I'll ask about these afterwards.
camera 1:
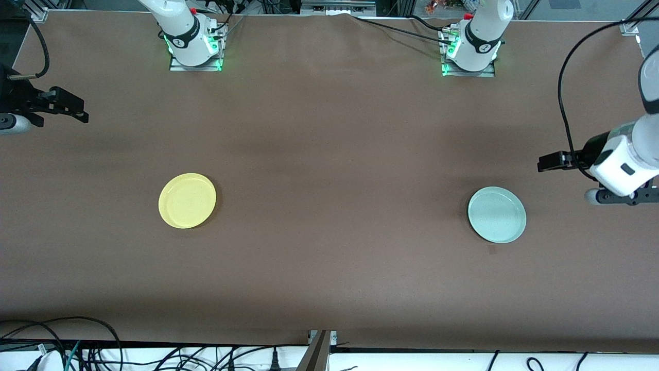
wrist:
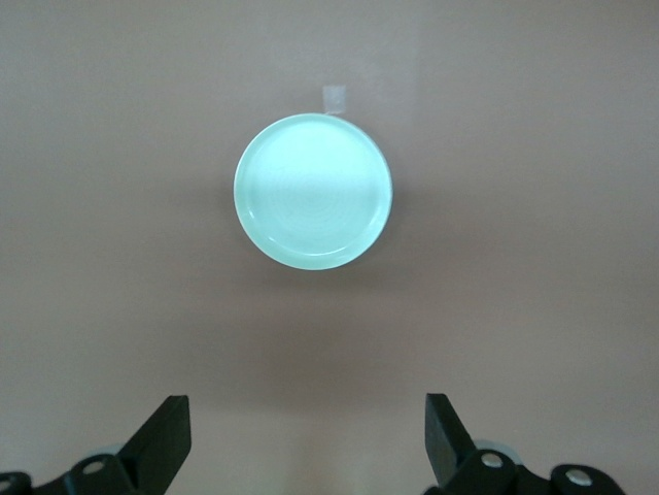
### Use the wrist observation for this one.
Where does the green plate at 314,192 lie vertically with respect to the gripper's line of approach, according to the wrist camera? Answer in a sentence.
It's 10.6 centimeters up.

